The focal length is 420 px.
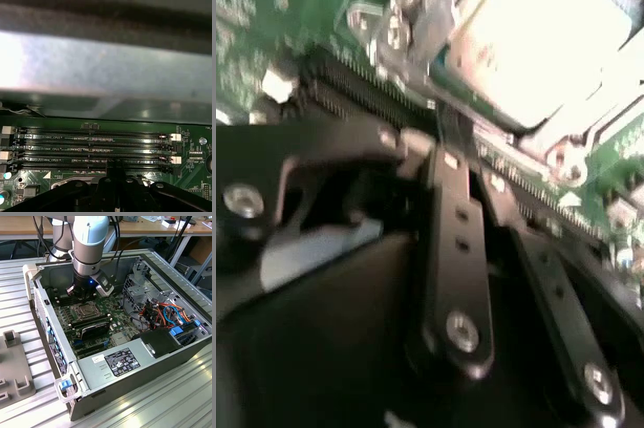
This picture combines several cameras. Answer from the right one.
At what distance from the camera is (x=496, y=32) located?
0.405 feet

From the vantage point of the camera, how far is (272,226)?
7.3 cm

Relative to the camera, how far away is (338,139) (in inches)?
4.13

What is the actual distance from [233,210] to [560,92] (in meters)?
0.106

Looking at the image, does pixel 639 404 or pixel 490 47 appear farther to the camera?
pixel 490 47

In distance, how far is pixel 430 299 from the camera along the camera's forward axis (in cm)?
7.2

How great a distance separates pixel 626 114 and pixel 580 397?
0.327 feet

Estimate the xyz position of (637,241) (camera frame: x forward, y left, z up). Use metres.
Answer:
(0.177, -0.087, -0.012)

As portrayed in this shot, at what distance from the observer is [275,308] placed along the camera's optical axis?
2.49 inches

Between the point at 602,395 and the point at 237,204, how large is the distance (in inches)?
2.83

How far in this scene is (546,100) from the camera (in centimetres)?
13.6

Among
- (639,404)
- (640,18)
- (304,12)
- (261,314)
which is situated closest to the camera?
(261,314)

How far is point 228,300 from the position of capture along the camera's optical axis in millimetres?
70

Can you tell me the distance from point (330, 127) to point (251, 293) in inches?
1.99

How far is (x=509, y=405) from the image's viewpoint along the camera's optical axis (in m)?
0.071

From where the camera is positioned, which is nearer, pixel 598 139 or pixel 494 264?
pixel 494 264

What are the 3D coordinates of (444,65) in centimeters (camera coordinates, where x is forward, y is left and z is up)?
(13.7, -0.5, 4.9)

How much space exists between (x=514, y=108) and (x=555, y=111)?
13mm

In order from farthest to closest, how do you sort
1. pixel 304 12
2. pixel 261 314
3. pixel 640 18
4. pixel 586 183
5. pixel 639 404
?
1. pixel 586 183
2. pixel 304 12
3. pixel 640 18
4. pixel 639 404
5. pixel 261 314

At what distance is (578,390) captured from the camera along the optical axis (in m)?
0.071

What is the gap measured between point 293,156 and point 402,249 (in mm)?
31

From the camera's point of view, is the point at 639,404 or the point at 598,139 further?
the point at 598,139

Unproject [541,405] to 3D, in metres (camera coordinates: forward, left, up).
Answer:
(0.074, -0.020, -0.034)
